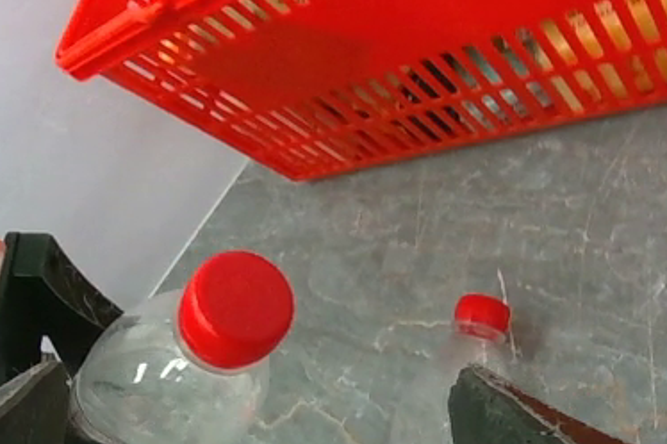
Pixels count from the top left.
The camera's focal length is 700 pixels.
**Question:** Check whether the red cap at (236,309) measures more than 5 cm from side to side.
**Answer:** Nope.

**Question:** How do the red basket at (437,11) and the bottle at (172,380) compare, which is closer to the camera?
**Answer:** The bottle.

**Question:** Could you tell me how far apart the red basket at (437,11) and the red cap at (236,309) really are?
**Answer:** Around 26.8 cm.

